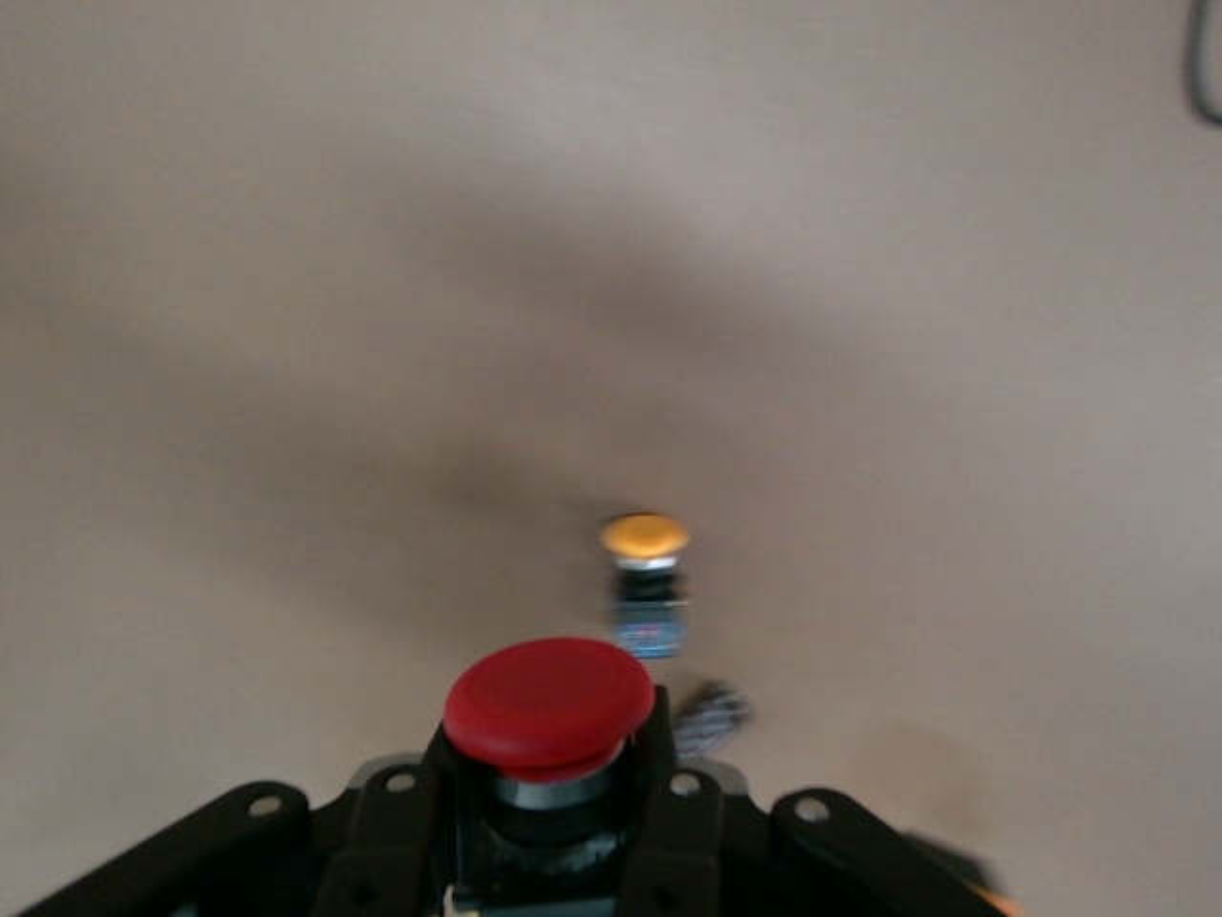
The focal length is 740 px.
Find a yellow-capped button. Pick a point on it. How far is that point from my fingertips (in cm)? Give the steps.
Where the fingertips would meet: pixel (567, 730), depth ~ 16.4 cm
Yellow-capped button: pixel (642, 535), depth ~ 40.7 cm
Forward = object depth - fingertip depth = 40.7 - 16.4 = 24.3 cm
Right of the fingertips ~ 2.5 cm
Down from the fingertips ~ -1.9 cm
Distance = sqrt(forward**2 + right**2 + down**2) = sqrt(24.3**2 + 2.5**2 + (-1.9)**2) = 24.5 cm
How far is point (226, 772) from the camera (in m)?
0.501
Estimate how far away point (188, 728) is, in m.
0.488
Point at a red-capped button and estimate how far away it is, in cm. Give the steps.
Pixel: (545, 711)
Opposite edges: (445, 709), (650, 709)
Apparent size = 650 - 445 = 205 px
Real size ~ 3.7 cm
Distance from the camera = focal length * real size / apparent size = 740 * 3.7 / 205 = 13.4 cm
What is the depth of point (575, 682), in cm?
13.5
